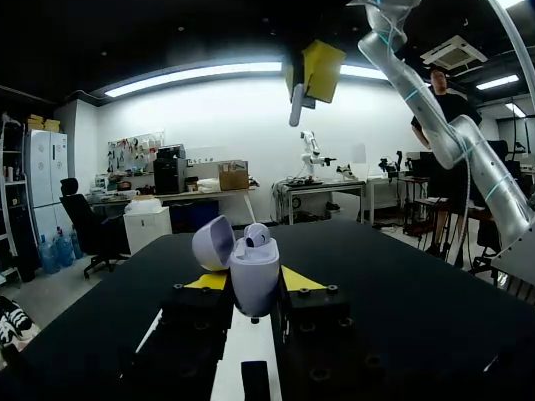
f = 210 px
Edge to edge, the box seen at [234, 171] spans 1 foot.
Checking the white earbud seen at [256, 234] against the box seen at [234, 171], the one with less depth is the white earbud.
